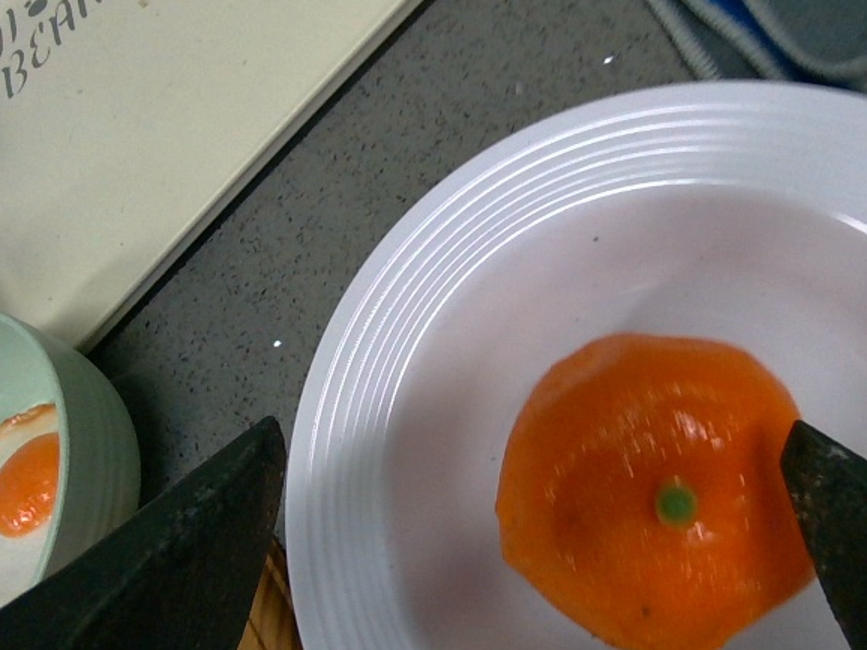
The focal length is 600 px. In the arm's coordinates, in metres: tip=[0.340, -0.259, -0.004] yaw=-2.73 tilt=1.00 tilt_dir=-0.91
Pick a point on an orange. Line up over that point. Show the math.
Orange: pixel (651, 494)
Going straight down, the gripper lands at: (556, 463)
Offset right in the image ≈ 0.018 m
Offset up in the image ≈ -0.007 m
Image right, in the arm's axes = (cos(yaw), sin(yaw)) = (cos(-2.73), sin(-2.73)) = (-0.916, -0.400)
Image up, in the arm's axes = (-sin(yaw), cos(yaw)) = (0.400, -0.916)
Move = offset right × image right + offset up × image up = 0.018 × (-0.916, -0.400) + (-0.007) × (0.400, -0.916) = (-0.019, -0.001) m
New position = tip + move = (0.340, -0.259) + (-0.019, -0.001) = (0.321, -0.260) m
Length of the move = √((-0.019)² + (-0.001)²) = 0.019 m
Already lined up (within 0.02 m)? 0.019 < 0.02, so yes
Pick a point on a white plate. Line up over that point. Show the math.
White plate: pixel (369, 415)
Going straight down, the gripper lands at: (556, 463)
Offset right in the image ≈ -0.067 m
Offset up in the image ≈ 0.027 m
Image right, in the arm's axes = (cos(yaw), sin(yaw)) = (cos(-2.73), sin(-2.73)) = (-0.916, -0.400)
Image up, in the arm's axes = (-sin(yaw), cos(yaw)) = (0.400, -0.916)
Move = offset right × image right + offset up × image up = -0.067 × (-0.916, -0.400) + 0.027 × (0.400, -0.916) = (0.072, 0.002) m
New position = tip + move = (0.340, -0.259) + (0.072, 0.002) = (0.412, -0.257) m
Length of the move = √(0.072² + 0.002²) = 0.072 m
Already lined up (within 0.02 m)? 0.072 ≥ 0.02, so no
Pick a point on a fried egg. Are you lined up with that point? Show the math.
Fried egg: pixel (23, 482)
Going straight down, the gripper lands at: (556, 463)
Offset right in the image ≈ -0.217 m
Offset up in the image ≈ 0.013 m, after correcting for the viewing angle (in raw pixels, the point is below the landing spot)
Image right, in the arm's axes = (cos(yaw), sin(yaw)) = (cos(-2.73), sin(-2.73)) = (-0.916, -0.400)
Image up, in the arm's axes = (-sin(yaw), cos(yaw)) = (0.400, -0.916)
Move = offset right × image right + offset up × image up = -0.217 × (-0.916, -0.400) + 0.013 × (0.400, -0.916) = (0.204, 0.075) m
New position = tip + move = (0.340, -0.259) + (0.204, 0.075) = (0.544, -0.184) m
Length of the move = √(0.204² + 0.075²) = 0.217 m
Lined up (within 0.02 m)? 0.217 ≥ 0.02, so no
